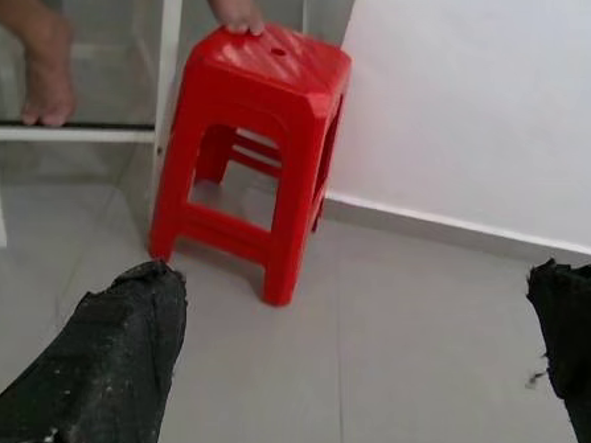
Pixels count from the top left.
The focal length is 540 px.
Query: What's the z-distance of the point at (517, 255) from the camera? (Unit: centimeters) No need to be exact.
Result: Along the camera's viewing axis, the point at (517, 255) is 139 cm out.
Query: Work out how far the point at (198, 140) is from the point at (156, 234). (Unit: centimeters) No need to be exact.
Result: From the point at (198, 140) to the point at (156, 234) it is 23 cm.
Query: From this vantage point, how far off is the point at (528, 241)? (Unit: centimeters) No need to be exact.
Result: The distance from the camera to the point at (528, 241) is 136 cm.
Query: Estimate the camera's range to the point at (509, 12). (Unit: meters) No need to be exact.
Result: In camera coordinates, the point at (509, 12) has a depth of 1.00 m.
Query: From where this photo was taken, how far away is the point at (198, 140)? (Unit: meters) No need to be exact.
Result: The camera is separated from the point at (198, 140) by 0.94 m.
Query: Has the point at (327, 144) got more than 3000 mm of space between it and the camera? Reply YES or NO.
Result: NO
